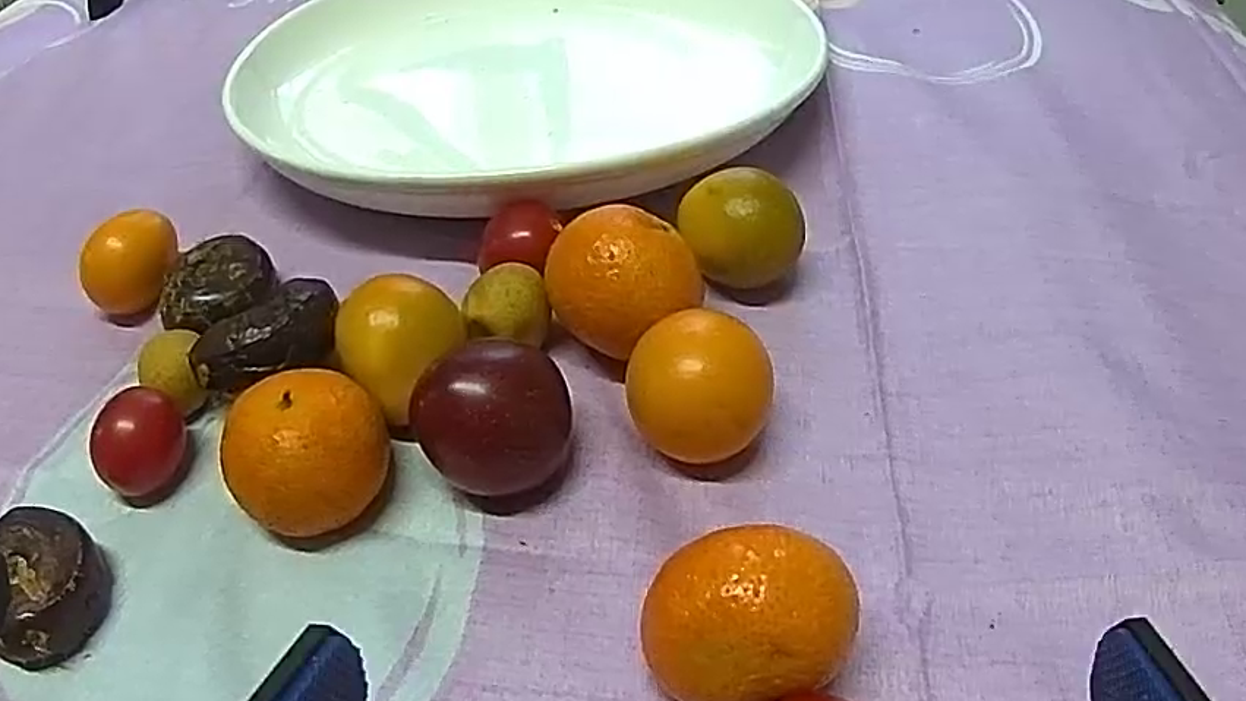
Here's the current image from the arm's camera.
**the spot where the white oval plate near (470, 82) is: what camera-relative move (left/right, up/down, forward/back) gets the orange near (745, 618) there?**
left: 120 mm; up: 177 mm; forward: 218 mm

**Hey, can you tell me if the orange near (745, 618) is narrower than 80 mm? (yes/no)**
yes

